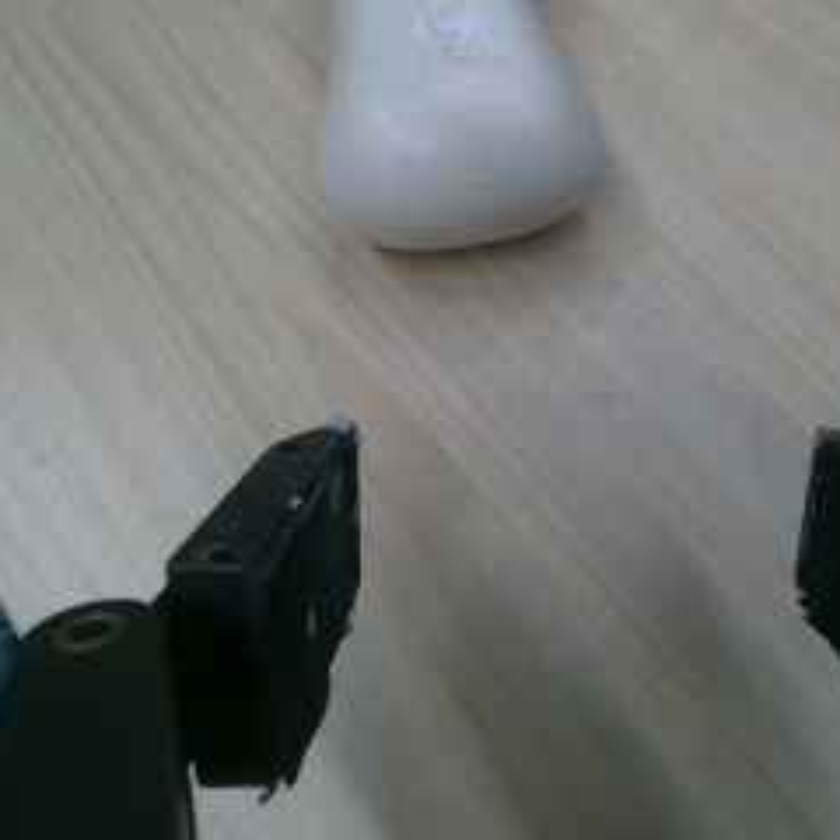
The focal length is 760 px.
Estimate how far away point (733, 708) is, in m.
0.124
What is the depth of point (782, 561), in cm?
13.2
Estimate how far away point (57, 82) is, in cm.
16.6
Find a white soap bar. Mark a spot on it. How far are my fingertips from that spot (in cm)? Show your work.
Where the fingertips would meet: pixel (565, 478), depth ~ 11.2 cm
White soap bar: pixel (460, 145), depth ~ 12.7 cm
Forward = object depth - fingertip depth = 12.7 - 11.2 = 1.5 cm
Right of the fingertips ~ -1.6 cm
Down from the fingertips ~ -5.5 cm
Distance = sqrt(forward**2 + right**2 + down**2) = sqrt(1.5**2 + (-1.6)**2 + (-5.5)**2) = 5.9 cm
